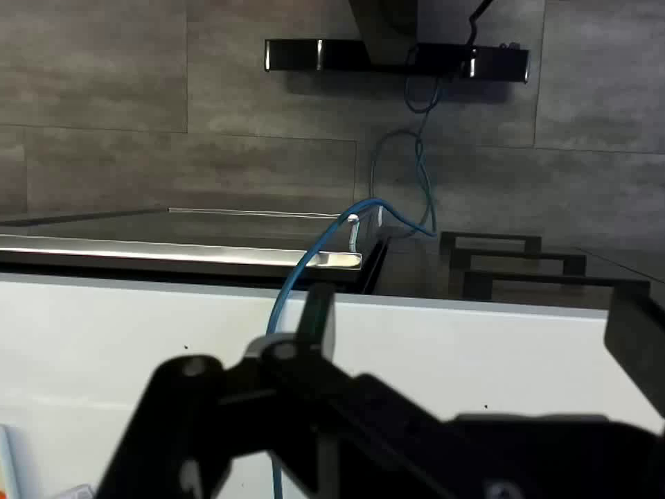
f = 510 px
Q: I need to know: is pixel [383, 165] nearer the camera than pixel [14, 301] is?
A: no
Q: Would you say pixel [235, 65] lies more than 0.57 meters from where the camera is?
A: yes
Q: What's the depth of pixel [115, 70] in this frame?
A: 1.36 meters
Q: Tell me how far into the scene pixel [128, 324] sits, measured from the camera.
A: 0.55 meters
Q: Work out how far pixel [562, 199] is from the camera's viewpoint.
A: 1.22 meters
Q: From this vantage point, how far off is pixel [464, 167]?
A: 1.25 meters
